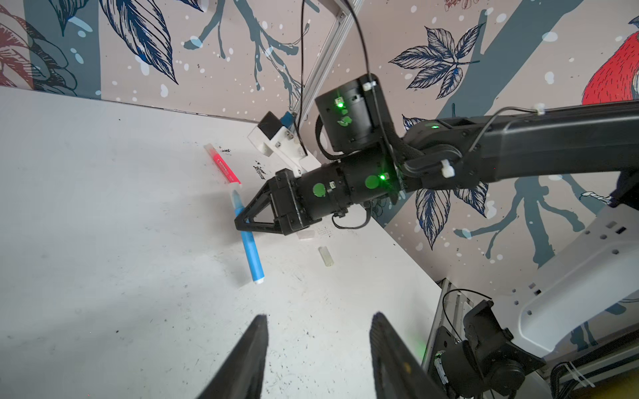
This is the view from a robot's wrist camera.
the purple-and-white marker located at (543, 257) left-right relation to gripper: Can't see any purple-and-white marker.
